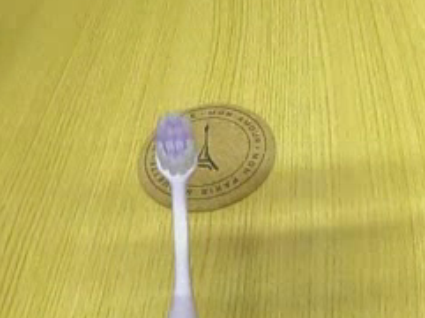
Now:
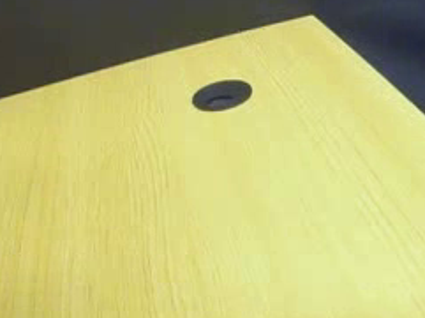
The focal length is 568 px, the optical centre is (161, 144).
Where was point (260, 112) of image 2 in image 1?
out of view
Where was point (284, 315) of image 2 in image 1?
out of view
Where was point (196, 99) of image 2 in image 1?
out of view
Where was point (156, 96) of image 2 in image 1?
out of view
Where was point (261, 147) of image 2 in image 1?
out of view
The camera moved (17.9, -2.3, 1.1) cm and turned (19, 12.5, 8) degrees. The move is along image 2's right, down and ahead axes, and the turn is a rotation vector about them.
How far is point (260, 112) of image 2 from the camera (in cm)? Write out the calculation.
Same point in image 1: out of view, so can't triangulate
Depth ~ 47.1 cm
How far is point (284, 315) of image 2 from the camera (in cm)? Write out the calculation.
Same point in image 1: out of view, so can't triangulate
Depth ~ 28.4 cm
